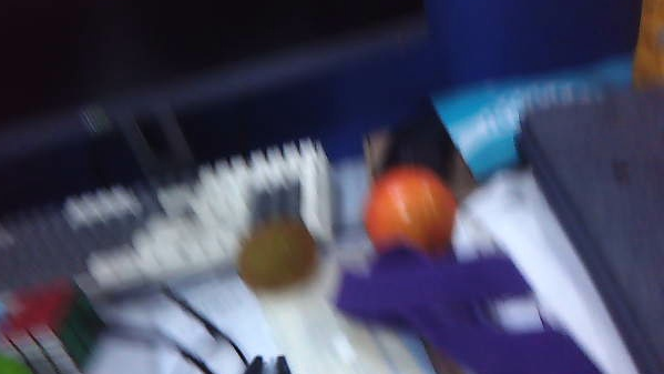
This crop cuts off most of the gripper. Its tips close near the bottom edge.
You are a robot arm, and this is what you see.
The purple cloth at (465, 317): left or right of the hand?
right
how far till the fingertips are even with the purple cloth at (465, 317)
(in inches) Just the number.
6.0
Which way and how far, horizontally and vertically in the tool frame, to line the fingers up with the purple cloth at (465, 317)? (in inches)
right: 3.8 / down: 6.2
